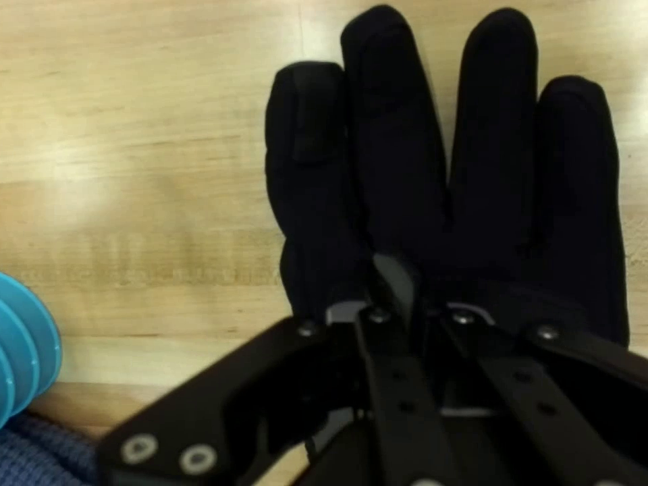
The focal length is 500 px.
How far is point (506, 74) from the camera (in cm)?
15.3
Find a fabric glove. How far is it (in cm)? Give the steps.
Pixel: (494, 176)
Opposite edges: (266, 168), (617, 178)
Span in pixels = sqrt((617 - 266)**2 + (178 - 168)**2) = 351 px
Actual span ~ 11.7 cm
Distance = focal length * actual span / span in pixels = 500 * 11.7 / 351 = 16.7 cm
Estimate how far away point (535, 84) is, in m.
0.155
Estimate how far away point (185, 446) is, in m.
0.083
